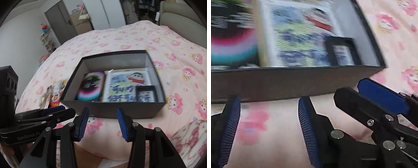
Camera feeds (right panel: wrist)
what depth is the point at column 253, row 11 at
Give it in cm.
26.3 centimetres
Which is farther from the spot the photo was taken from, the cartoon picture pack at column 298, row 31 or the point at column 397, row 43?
the point at column 397, row 43
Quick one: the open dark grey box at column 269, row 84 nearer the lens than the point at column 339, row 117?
yes
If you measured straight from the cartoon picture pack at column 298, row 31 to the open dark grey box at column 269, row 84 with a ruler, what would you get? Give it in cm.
13.7 centimetres
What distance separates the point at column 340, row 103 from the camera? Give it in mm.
149 millimetres
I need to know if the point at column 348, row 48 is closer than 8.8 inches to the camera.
no
